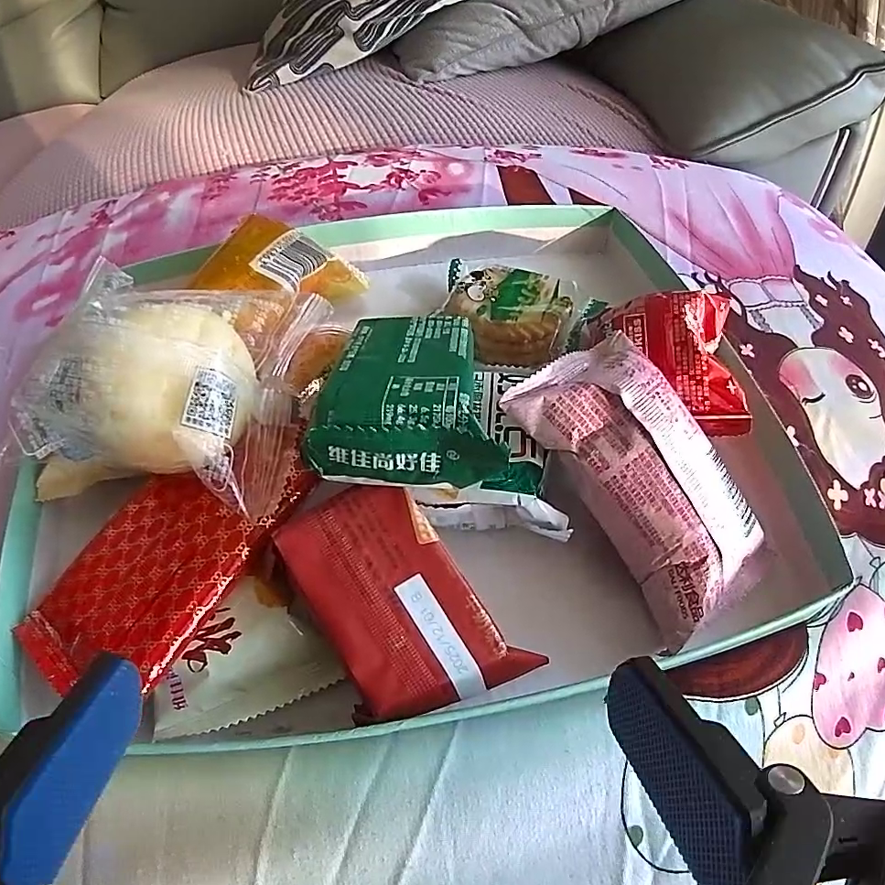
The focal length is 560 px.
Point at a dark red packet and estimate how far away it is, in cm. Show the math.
Position in the image: (377, 581)
Edge pixels: (343, 492), (464, 697)
Apparent size = √((464 − 343)² + (697 − 492)²) = 238 px
True size ≈ 6.5 cm
Depth = focal length × true size / apparent size = 560 × 6.5 / 238 = 15.3 cm
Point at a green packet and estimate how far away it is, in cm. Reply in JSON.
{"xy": [397, 407], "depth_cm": 14.7}
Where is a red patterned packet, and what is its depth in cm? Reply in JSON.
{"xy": [168, 556], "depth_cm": 16.6}
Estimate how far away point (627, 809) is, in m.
0.138
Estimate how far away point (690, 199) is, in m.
0.322
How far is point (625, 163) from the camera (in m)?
0.350
